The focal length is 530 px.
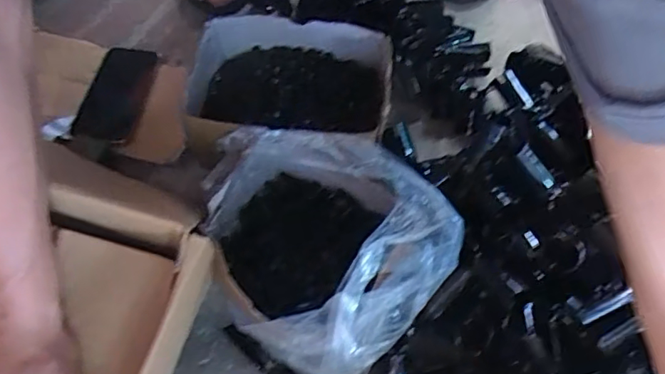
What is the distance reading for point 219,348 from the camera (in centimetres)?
52.4

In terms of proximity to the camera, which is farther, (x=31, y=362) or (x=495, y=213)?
(x=495, y=213)

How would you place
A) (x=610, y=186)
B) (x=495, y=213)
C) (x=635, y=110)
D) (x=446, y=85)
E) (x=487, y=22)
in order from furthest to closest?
1. (x=487, y=22)
2. (x=446, y=85)
3. (x=495, y=213)
4. (x=610, y=186)
5. (x=635, y=110)

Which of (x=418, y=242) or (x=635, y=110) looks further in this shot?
(x=418, y=242)

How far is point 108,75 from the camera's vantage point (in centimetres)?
67.4

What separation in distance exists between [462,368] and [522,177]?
197mm

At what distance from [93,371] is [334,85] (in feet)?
1.231

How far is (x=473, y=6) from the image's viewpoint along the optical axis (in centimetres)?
72.2

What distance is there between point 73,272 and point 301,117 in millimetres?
270

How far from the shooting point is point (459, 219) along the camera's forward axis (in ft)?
1.461

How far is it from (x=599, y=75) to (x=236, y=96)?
45.8 cm

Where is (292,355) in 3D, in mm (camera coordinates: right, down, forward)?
(-33, 141, 448)

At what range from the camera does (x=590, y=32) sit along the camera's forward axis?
20.4cm

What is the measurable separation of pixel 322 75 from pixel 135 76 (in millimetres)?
243

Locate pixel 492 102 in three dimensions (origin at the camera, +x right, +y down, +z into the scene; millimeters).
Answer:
(201, -106, 665)

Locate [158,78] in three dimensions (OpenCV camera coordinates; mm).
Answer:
(-220, -137, 683)

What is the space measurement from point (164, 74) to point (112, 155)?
14.8 cm

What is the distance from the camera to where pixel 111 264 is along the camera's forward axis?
464 mm

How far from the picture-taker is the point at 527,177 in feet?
1.728

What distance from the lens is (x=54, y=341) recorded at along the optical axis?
41.8 cm

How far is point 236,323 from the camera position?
505mm

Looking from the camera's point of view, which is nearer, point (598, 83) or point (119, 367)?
point (598, 83)

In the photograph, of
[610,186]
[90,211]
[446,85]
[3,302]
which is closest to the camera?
[610,186]
